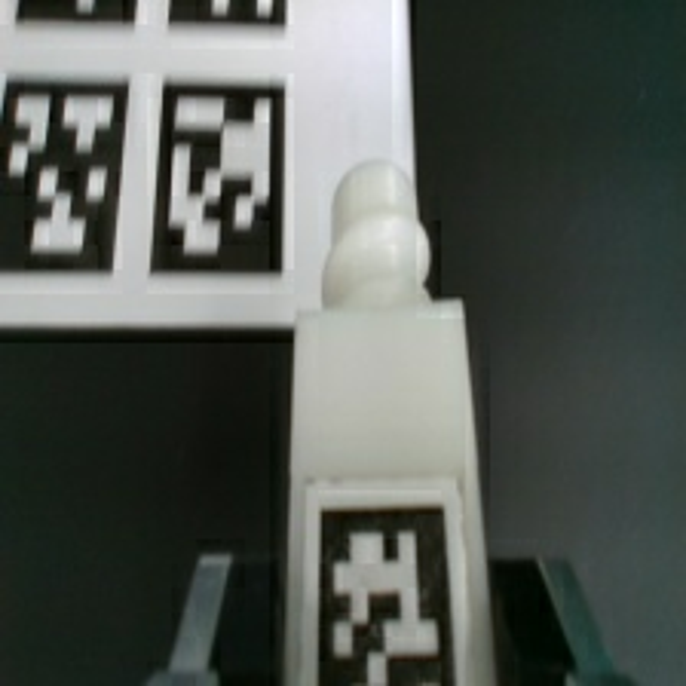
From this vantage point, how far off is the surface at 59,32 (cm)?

Around 19 centimetres.

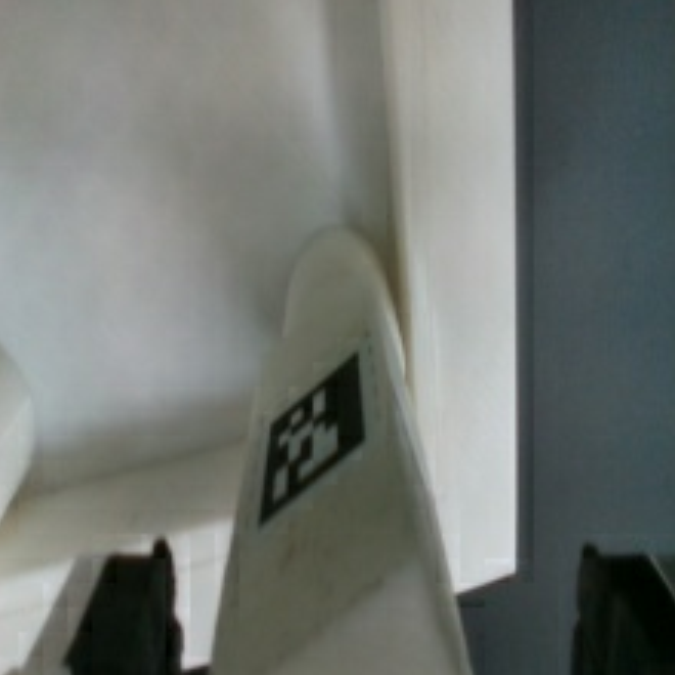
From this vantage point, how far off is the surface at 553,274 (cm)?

Around 16 centimetres.

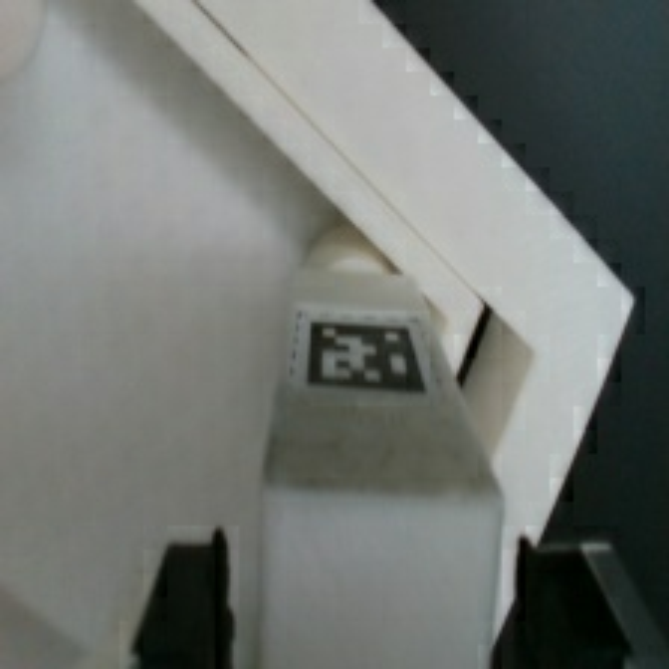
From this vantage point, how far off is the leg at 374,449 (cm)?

Around 6 centimetres.

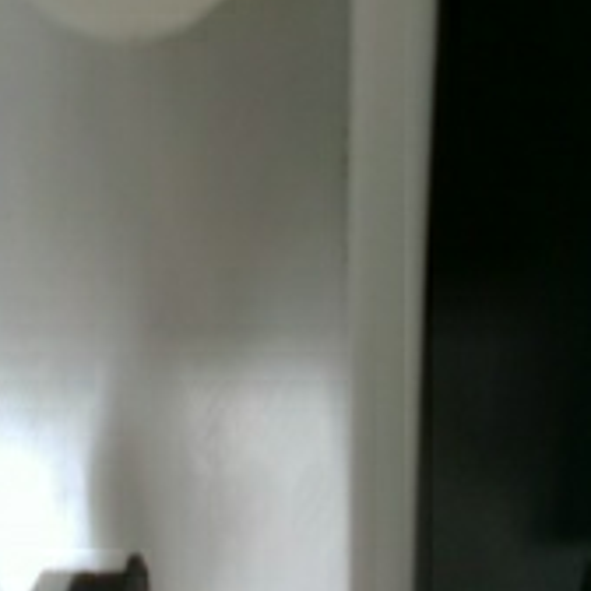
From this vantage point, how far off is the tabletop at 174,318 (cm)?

Around 9 centimetres.

